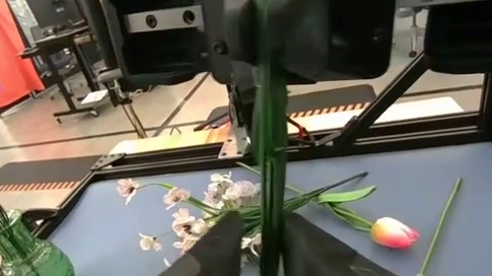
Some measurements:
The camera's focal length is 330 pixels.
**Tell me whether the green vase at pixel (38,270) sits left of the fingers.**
yes

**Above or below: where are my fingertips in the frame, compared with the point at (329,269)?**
In the frame, the fingertips are above the point at (329,269).

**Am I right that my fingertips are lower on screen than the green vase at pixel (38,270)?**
No.

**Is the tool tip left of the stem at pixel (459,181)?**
yes

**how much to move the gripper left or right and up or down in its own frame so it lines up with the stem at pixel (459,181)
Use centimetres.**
Go 29.4 cm right and 11.1 cm down.

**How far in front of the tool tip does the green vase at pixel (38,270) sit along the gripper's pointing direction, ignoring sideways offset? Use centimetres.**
That'd be 22.8 cm.

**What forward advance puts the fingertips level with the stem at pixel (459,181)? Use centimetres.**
30.9 cm forward.

